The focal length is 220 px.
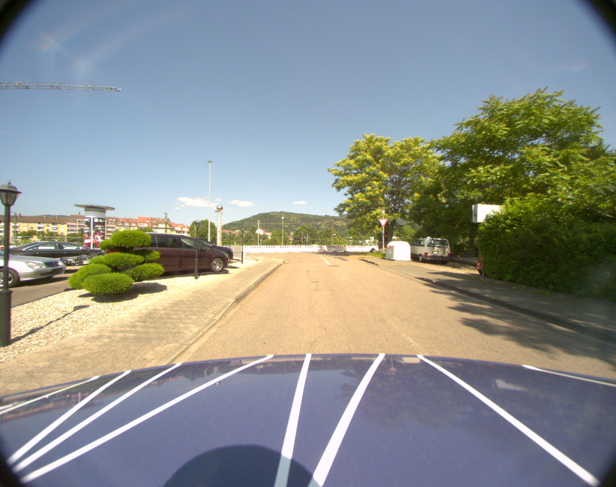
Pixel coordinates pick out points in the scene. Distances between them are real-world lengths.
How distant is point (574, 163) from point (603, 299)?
10.5 m

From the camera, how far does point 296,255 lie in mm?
26564

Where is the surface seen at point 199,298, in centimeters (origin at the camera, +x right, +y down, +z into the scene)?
(-310, 149, 615)

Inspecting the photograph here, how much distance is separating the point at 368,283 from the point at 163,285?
24.9ft

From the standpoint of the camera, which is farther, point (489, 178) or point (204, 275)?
point (489, 178)

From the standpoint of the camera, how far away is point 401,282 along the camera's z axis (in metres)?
9.29

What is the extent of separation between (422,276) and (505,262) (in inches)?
131

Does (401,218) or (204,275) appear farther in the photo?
(401,218)

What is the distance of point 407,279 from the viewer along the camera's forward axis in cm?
1005

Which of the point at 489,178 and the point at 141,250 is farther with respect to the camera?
the point at 489,178

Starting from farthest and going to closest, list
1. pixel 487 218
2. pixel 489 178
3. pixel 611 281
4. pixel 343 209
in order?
1. pixel 343 209
2. pixel 489 178
3. pixel 487 218
4. pixel 611 281

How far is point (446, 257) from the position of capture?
1528cm

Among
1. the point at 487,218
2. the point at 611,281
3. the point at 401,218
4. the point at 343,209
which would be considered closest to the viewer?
the point at 611,281

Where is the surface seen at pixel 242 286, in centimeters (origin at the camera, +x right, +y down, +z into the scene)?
(-243, 148, 789)

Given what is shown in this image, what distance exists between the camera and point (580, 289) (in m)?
5.54

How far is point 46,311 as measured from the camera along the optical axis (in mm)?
4712

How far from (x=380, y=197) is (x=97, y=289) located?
2361 centimetres

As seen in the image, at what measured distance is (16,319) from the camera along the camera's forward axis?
4290 millimetres

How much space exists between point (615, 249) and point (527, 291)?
2.37 metres

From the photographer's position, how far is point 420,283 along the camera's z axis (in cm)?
910

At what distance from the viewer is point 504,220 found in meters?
7.47

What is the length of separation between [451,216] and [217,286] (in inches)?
631

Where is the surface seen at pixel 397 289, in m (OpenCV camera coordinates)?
(3.15, 1.55, 7.73)
